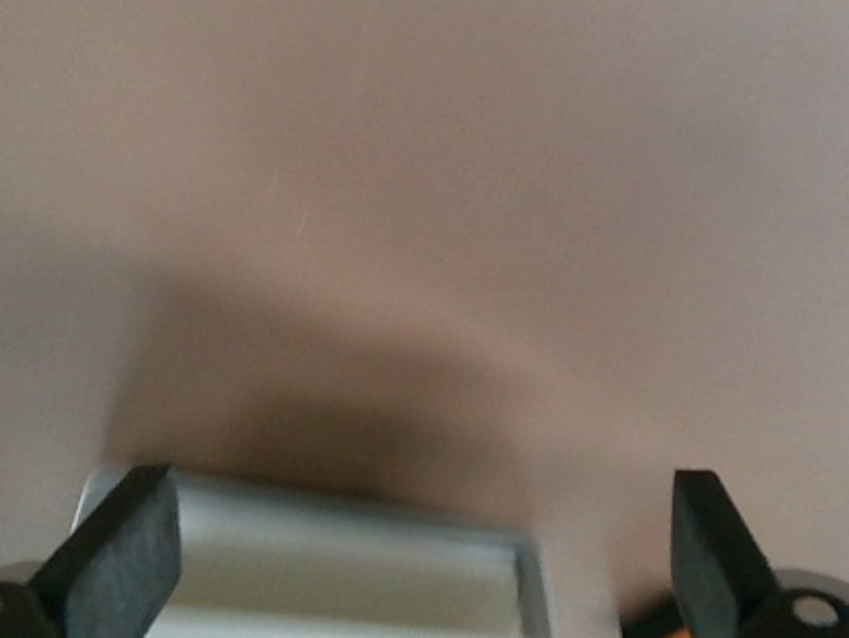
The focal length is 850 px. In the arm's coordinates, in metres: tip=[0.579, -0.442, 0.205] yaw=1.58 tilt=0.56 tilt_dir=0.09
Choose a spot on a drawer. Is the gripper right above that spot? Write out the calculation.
Drawer: pixel (321, 580)
Going straight down, the gripper lands at: (420, 33)
Gap right in the image: about -0.084 m
Gap up in the image: about -0.366 m
Image right, in the arm's axes = (cos(yaw), sin(yaw)) = (cos(1.58), sin(1.58)) = (-0.009, 1.000)
Image up, in the arm's axes = (-sin(yaw), cos(yaw)) = (-1.000, -0.009)
Move = gap right * image right + gap up * image up = -0.084 * (-0.009, 1.000) + (-0.366) * (-1.000, -0.009) = (0.367, -0.081) m
Goal = tip + move = (0.579, -0.442) + (0.367, -0.081) = (0.946, -0.523) m
Length of the move = sqrt(0.367^2 + (-0.081)^2) = 0.376 m
Lined up (within 0.02 m)? 0.376 >= 0.02, so no
